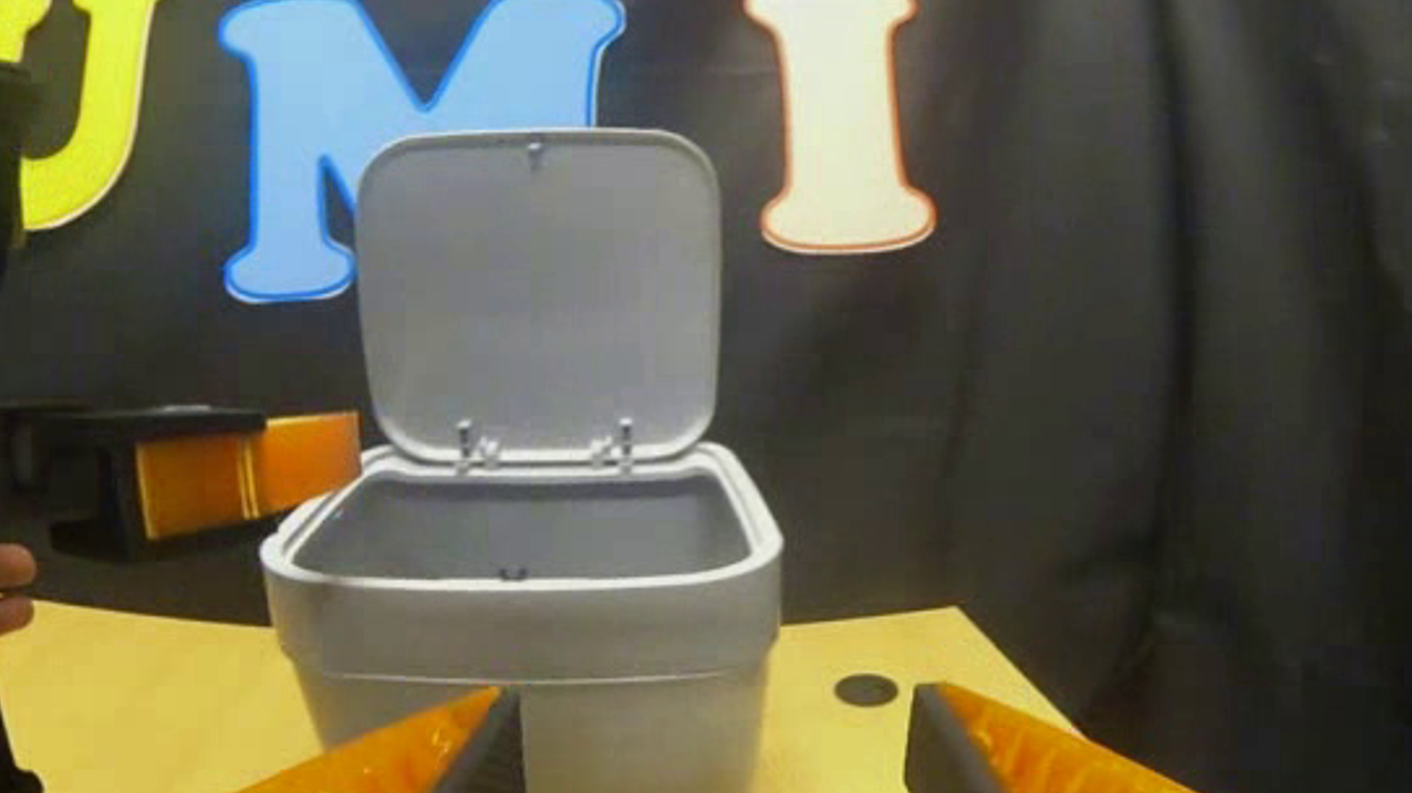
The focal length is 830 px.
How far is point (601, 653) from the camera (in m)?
0.27
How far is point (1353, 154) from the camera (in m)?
0.56
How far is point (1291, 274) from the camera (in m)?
0.63
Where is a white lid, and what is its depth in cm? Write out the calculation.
Location: (536, 232)
Opposite edges: (360, 296), (719, 296)
Apparent span = 719 - 360 = 359 px
Physical span ≈ 19.5 cm
Depth = focal length * physical span / apparent span = 830 * 19.5 / 359 = 45.1 cm
